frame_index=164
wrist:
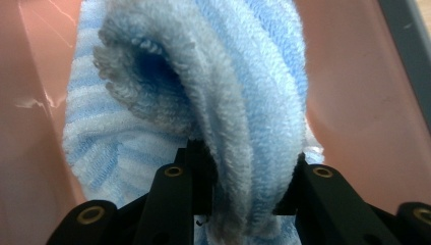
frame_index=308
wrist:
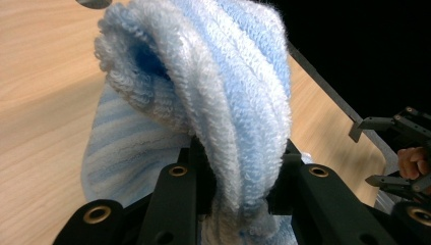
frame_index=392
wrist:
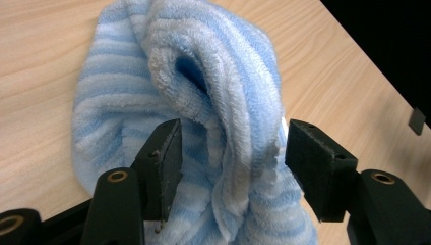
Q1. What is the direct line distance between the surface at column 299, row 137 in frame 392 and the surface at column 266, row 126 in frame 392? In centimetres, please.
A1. 1.6

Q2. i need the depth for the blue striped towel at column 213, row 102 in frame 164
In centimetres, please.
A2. 6.9

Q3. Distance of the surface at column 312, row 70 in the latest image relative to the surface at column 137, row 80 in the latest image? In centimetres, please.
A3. 21.4

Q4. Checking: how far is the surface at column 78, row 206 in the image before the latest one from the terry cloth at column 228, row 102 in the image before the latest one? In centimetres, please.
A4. 21.1

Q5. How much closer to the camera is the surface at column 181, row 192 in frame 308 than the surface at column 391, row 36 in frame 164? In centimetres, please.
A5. 4.5

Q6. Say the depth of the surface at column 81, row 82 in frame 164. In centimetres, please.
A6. 12.3

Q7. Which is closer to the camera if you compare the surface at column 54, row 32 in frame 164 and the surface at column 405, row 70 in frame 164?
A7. surface at column 405, row 70 in frame 164

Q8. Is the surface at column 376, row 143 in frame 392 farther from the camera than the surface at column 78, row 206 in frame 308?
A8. yep

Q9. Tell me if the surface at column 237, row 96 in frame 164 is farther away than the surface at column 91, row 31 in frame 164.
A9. nope

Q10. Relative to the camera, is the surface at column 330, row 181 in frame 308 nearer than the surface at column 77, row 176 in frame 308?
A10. yep

